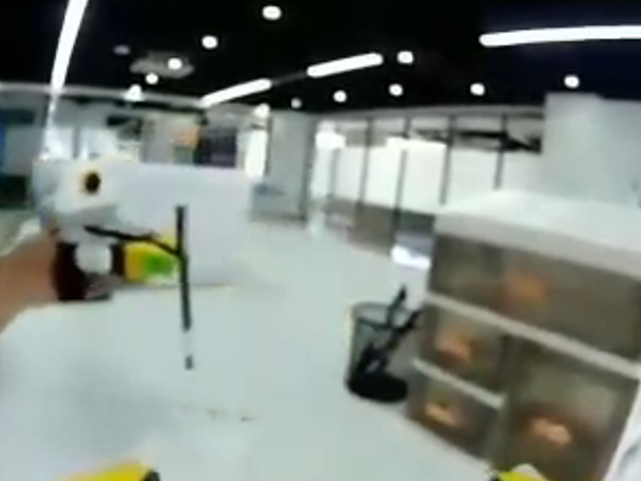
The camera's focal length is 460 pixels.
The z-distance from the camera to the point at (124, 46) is 15.7 feet.
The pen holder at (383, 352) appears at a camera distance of 1.6 feet.
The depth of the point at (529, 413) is 1.1 feet.
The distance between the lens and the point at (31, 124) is 15.6 feet.
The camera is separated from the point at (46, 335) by 1.8 feet.
